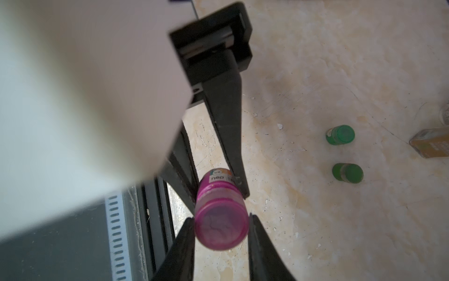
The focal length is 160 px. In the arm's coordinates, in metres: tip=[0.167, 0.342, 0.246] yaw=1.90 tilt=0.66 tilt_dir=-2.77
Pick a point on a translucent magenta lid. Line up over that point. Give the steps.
Translucent magenta lid: pixel (221, 226)
Where the gripper would land: (219, 225)
Offset right in the image ~ 0.001 m
Offset up in the image ~ 0.001 m
Image right, in the arm's axes = (cos(yaw), sin(yaw)) = (cos(1.90), sin(1.90)) = (-0.323, 0.946)
Image up, in the arm's axes = (-sin(yaw), cos(yaw)) = (-0.946, -0.323)
Move = offset right * image right + offset up * image up = 0.001 * (-0.323, 0.946) + 0.001 * (-0.946, -0.323) = (-0.001, 0.001) m
Target = tip + move = (0.167, 0.342) + (-0.001, 0.001) = (0.166, 0.343) m
Distance to move = sqrt((-0.001)**2 + 0.001**2) = 0.001 m
Already lined up (within 0.02 m)? 0.001 < 0.02, so yes
